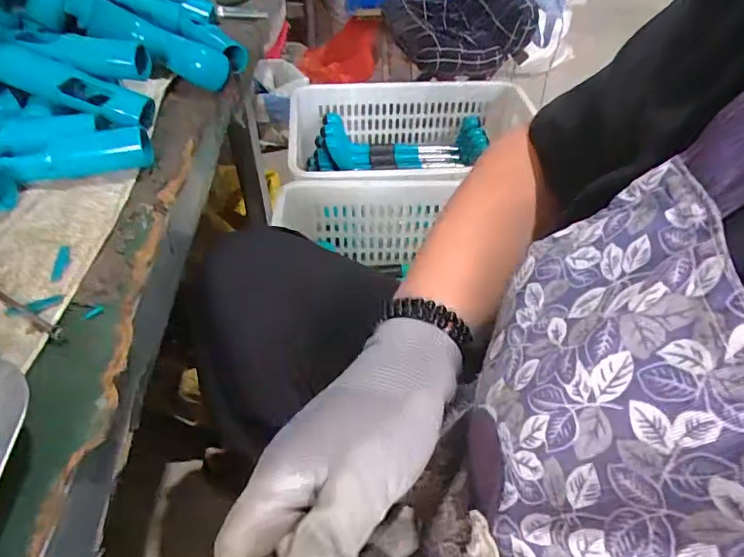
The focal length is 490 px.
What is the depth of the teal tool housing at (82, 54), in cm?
39.8
